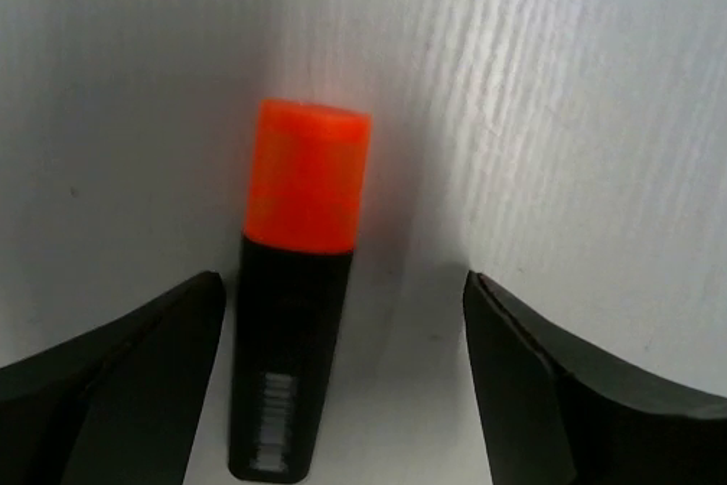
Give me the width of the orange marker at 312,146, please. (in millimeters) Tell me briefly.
For the orange marker at 312,146, the width is 25 mm.
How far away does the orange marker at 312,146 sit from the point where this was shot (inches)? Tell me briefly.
The z-distance from the camera to the orange marker at 312,146 is 4.9 in.
